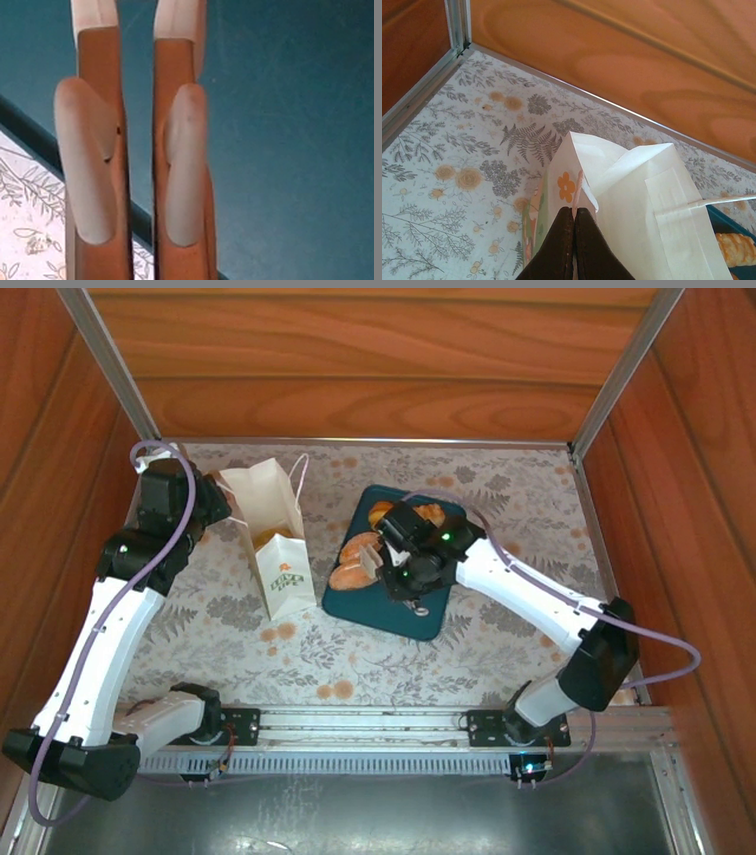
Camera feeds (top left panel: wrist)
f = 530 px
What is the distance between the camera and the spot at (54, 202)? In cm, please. 25.0 cm
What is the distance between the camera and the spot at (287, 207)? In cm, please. 23.5 cm
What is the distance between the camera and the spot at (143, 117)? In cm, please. 23.6 cm
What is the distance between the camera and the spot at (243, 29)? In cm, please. 23.0 cm
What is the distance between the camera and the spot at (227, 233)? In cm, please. 23.8 cm
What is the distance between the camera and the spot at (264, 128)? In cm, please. 23.3 cm
